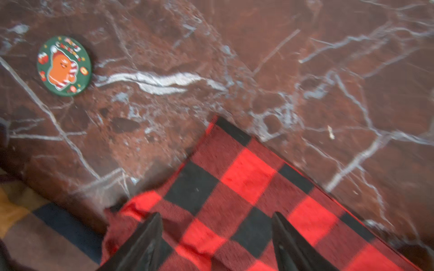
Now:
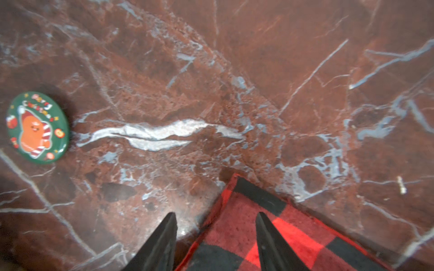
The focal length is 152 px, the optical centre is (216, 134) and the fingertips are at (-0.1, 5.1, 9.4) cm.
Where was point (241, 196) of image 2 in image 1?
[220, 129]
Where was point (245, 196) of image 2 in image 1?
[223, 130]
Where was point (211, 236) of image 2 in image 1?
[197, 157]
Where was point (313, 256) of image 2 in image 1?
[269, 179]
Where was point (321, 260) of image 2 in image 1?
[274, 181]
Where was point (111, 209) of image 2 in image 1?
[118, 139]
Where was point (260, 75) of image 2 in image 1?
[240, 46]
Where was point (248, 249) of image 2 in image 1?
[223, 173]
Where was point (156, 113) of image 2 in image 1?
[162, 66]
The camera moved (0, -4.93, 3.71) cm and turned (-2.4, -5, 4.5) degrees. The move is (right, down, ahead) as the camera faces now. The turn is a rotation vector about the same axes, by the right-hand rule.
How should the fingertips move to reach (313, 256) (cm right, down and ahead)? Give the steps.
In image 1: (269, 179)
Lens distortion: small
With the camera's turn undone = (269, 179) rotated by (2.4, 5, -4.5) degrees = (287, 169)
Disparity in y = 169 − 256 = -87 px
Pixels from centre = 169 − 134 = 35 px
Depth = (focal length × move down − pixels from centre × move ahead) / disparity = (152 × (-4.93) − 35 × 3.71) / (-87) = (-749.36 − 129.85) / (-87) = -879.21 / (-87) = 10.1 cm
Right of the camera ≈ 6.5 cm
Down from the camera ≈ 7.6 cm
Offset = (right, down, depth) − fingertips = (6.5, 7.6, 10.1) − (-0.1, 5.1, 9.4) = (6.6, 2.5, 0.7) cm
Would closing now pinch that exact spot? no
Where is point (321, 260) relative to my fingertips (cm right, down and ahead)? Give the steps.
In image 1: (274, 181)
Lens distortion: small
With the camera's turn undone = (274, 181) rotated by (2.4, 5, -4.5) degrees = (292, 170)
Disparity in y = 170 − 260 = -90 px
Pixels from centre = 170 − 134 = 36 px
Depth = (focal length × move down − pixels from centre × move ahead) / disparity = (152 × (-4.93) − 36 × 3.71) / (-90) = (-749.36 − 133.56) / (-90) = -882.92 / (-90) = 9.8 cm
Right of the camera ≈ 6.8 cm
Down from the camera ≈ 7.6 cm
Offset = (right, down, depth) − fingertips = (6.8, 7.6, 9.8) − (-0.1, 5.1, 9.4) = (6.9, 2.5, 0.4) cm
Would closing now pinch that exact spot? no
